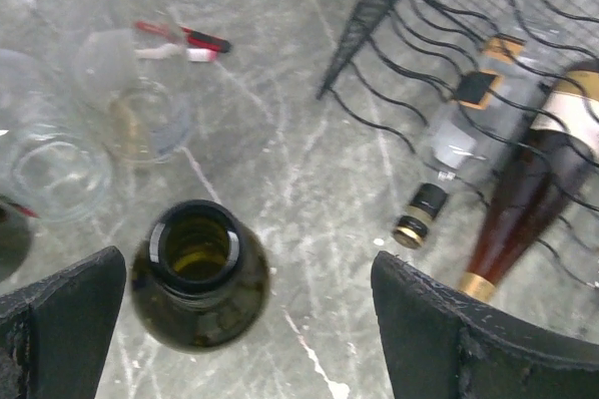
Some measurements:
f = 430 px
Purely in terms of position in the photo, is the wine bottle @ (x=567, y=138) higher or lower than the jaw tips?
In the photo, the wine bottle @ (x=567, y=138) appears higher than the jaw tips.
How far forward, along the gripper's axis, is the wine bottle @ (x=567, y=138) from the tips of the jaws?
Roughly 22.1 cm ahead of the tips.
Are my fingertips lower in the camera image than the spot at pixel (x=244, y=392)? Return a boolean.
False.
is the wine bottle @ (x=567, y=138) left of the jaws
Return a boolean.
False
